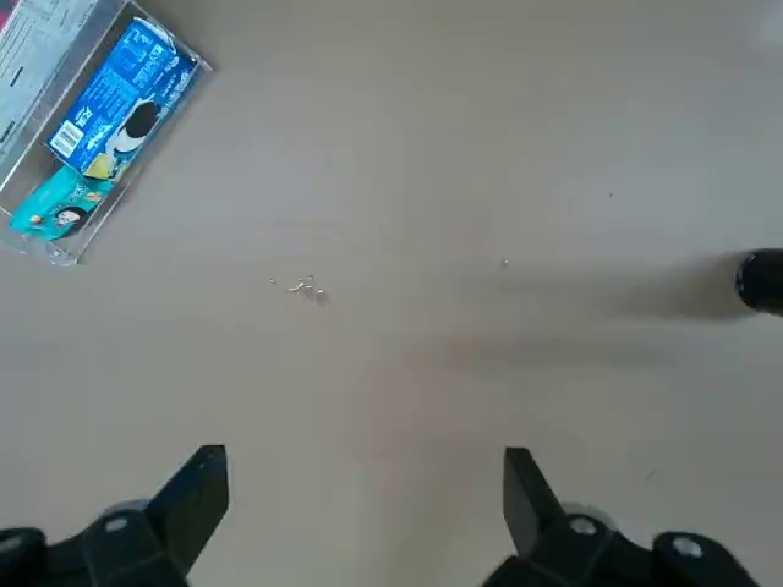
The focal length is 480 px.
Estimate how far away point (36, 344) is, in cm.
63.2
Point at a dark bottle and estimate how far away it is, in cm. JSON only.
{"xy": [760, 275], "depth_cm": 59.3}
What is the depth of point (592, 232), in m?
0.62
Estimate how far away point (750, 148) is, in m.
0.61
